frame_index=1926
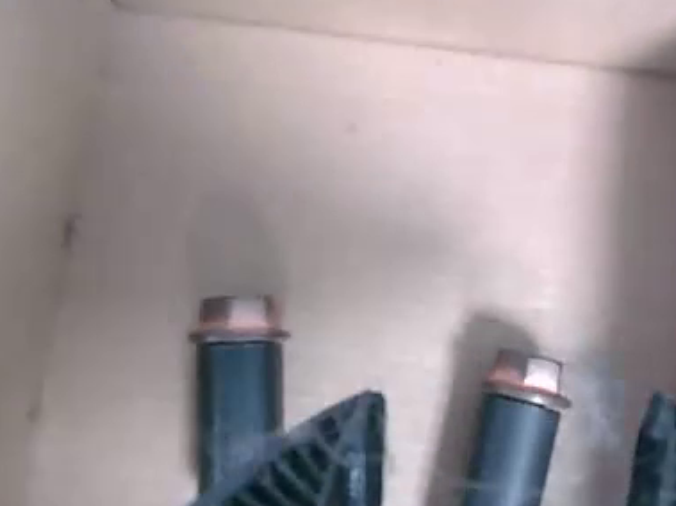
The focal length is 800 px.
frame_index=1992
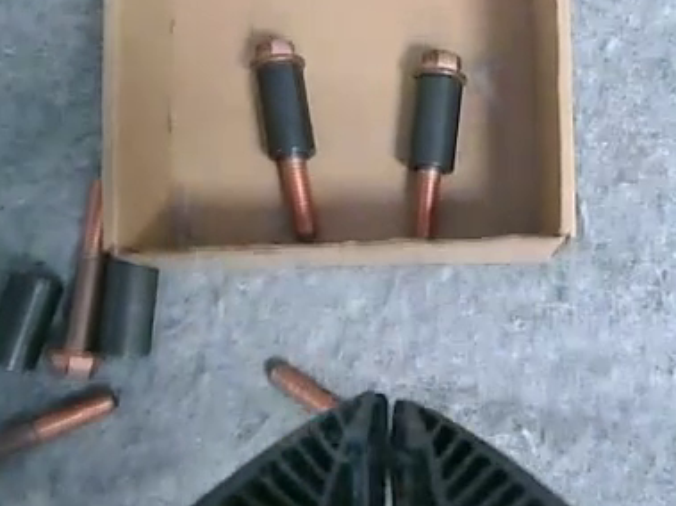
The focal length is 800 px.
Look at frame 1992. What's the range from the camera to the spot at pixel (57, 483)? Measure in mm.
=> 310
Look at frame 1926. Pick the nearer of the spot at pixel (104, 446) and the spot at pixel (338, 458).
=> spot at pixel (338, 458)
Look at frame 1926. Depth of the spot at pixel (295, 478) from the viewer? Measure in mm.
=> 100
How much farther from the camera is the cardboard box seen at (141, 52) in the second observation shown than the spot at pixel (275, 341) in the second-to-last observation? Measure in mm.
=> 126
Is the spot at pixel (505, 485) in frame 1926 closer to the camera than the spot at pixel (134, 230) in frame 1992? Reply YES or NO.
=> YES
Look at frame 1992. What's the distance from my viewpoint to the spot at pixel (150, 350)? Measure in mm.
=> 314
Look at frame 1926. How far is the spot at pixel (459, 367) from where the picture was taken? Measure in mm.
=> 182
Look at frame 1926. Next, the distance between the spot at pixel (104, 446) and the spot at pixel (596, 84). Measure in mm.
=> 143
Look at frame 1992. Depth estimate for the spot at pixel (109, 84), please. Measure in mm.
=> 275
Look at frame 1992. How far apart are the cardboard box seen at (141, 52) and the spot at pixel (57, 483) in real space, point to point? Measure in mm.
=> 159
